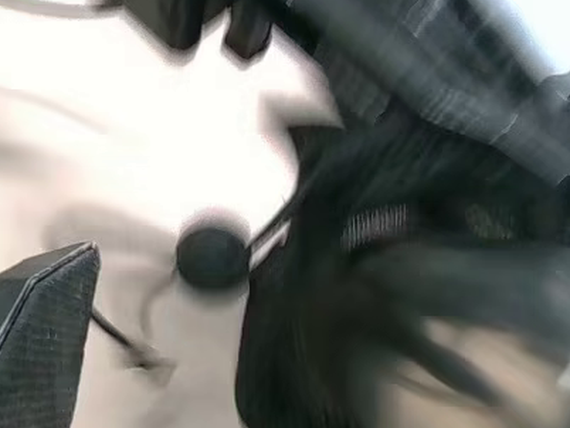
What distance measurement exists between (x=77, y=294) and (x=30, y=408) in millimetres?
24

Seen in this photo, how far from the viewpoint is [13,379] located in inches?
2.58

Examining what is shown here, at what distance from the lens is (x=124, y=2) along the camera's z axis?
109 mm

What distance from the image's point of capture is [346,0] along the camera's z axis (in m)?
0.091

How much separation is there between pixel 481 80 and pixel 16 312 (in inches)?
3.03

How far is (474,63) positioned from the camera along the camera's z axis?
0.092m

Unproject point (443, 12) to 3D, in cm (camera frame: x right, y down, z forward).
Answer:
(2.6, -3.3, 9.3)

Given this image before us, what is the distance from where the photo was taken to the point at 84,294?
0.094 meters

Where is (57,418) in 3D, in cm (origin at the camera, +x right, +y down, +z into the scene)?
(-3.3, 3.0, 7.9)

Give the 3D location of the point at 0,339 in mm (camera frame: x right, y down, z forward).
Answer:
(-34, 15, 64)

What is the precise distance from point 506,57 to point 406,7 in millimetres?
18

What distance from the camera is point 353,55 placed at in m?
0.093

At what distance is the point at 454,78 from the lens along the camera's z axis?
0.295 ft

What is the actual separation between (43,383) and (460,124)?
7.3cm

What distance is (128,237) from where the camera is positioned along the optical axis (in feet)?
0.741

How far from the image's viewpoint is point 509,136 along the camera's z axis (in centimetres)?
9.2

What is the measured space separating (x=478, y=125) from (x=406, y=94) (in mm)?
12
